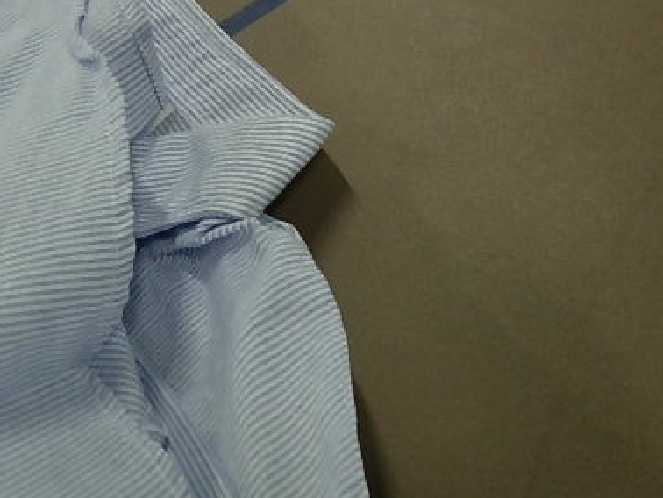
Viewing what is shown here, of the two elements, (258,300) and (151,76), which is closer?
(258,300)

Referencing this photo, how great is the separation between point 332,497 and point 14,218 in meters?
0.14

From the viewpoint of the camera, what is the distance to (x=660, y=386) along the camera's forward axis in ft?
0.76

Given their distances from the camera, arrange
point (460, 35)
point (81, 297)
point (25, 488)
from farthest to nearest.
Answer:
point (460, 35)
point (81, 297)
point (25, 488)

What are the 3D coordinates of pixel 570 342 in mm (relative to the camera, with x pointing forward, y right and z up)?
(245, 71, -28)

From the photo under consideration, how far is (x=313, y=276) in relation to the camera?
0.868ft

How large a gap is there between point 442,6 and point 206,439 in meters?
0.18

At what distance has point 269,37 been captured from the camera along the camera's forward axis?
0.33 meters

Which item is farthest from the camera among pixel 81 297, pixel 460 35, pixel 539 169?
pixel 460 35

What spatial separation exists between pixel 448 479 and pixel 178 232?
0.13 m

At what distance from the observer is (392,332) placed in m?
0.26

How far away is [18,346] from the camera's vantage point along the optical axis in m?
0.24

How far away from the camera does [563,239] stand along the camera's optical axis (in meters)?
0.26

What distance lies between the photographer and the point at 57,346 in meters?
0.24

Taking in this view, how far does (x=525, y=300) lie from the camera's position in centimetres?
25.5

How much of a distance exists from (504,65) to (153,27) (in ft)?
0.46

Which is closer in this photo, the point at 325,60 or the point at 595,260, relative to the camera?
the point at 595,260

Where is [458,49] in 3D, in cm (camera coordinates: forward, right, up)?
(30.5, 4.6, 7.2)

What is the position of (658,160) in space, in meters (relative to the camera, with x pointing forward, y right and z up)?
(0.263, 0.102, 0.028)

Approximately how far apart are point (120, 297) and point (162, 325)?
22 mm

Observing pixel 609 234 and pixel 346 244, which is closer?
pixel 609 234

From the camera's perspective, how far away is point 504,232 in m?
0.27

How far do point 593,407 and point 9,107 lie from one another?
236 millimetres
